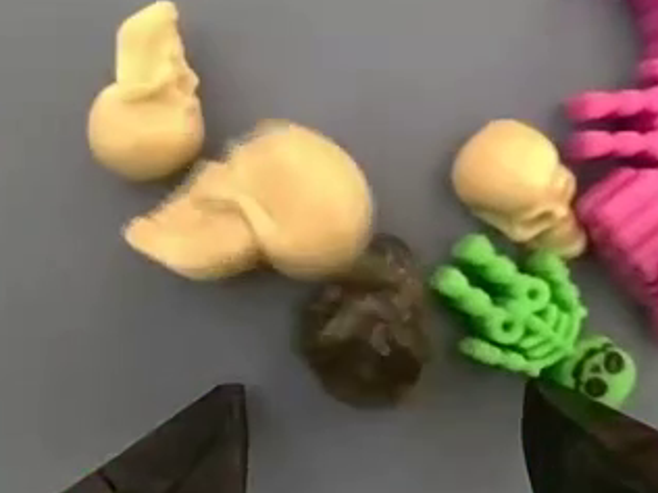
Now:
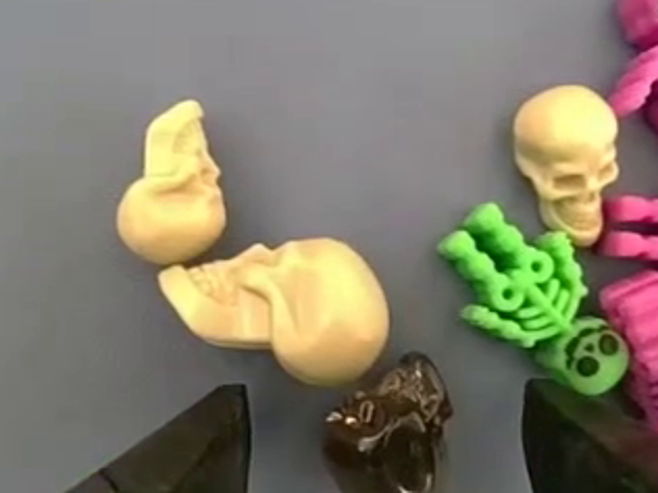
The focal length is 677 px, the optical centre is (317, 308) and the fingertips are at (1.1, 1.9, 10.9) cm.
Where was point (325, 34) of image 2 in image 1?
out of view
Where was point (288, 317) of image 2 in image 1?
[264, 219]
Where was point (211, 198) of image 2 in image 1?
[189, 108]
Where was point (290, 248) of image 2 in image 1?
[258, 144]
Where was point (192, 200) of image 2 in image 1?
[168, 110]
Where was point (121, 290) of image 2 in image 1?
[100, 214]
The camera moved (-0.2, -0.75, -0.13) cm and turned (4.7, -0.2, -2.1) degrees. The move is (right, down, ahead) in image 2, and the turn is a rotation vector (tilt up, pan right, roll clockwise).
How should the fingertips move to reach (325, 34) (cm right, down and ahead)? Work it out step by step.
In image 1: out of view, so can't triangulate
Estimated depth ≈ 10.9 cm
Right of the camera = (x - centre x) · depth / focal length = (325 - 317) · 10.9 / 677 = 0.1 cm
Down from the camera = (y - centre y) · depth / focal length = (34 - 308) · 10.9 / 677 = -4.4 cm
Offset = (right, down, depth) - fingertips = (0.1, -4.4, 10.9) - (1.1, 1.9, 10.9) = (-1.0, -6.3, 0.0) cm
Between the fingers? no
